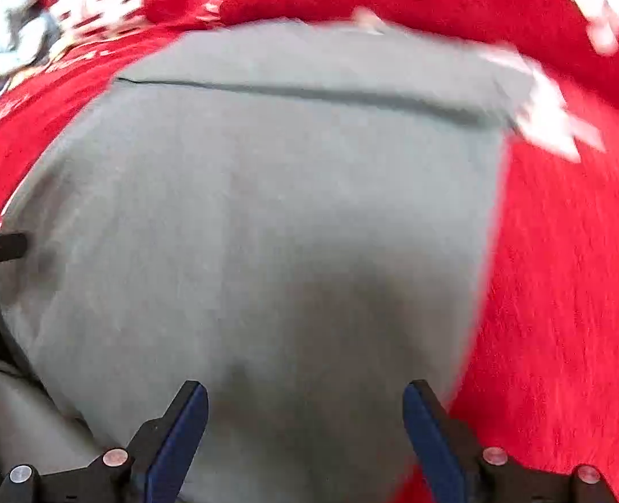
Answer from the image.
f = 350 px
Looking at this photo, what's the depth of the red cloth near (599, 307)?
0.146 metres or so.
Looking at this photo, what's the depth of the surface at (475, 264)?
0.164 metres or so.
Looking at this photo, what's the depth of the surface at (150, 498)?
0.061 metres or so.
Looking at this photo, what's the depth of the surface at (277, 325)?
0.157 metres or so.
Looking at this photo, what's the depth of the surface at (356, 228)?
0.182 metres or so.
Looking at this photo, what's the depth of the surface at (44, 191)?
0.244 metres or so.
